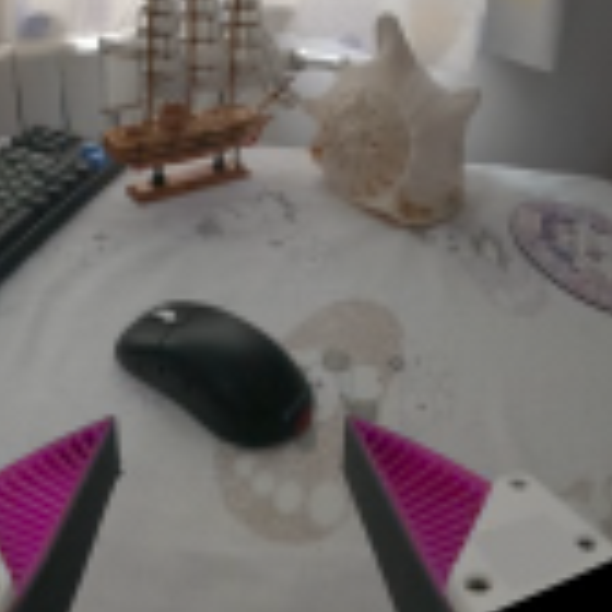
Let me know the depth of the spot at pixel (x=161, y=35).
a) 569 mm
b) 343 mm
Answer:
b
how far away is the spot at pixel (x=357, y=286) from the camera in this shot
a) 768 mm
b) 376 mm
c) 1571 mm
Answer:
b
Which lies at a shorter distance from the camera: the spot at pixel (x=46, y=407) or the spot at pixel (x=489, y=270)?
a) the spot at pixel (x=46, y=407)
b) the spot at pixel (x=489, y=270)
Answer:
a
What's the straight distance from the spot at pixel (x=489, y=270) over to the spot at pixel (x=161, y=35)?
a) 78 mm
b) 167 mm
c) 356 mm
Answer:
c
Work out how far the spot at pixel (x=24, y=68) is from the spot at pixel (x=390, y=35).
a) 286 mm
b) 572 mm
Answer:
b
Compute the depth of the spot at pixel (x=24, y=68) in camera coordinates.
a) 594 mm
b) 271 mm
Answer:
a
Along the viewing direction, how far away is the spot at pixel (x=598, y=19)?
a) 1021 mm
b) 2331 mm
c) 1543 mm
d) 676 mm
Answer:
d
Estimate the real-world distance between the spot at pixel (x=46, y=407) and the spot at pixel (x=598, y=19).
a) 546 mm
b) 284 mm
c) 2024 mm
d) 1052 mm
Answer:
d
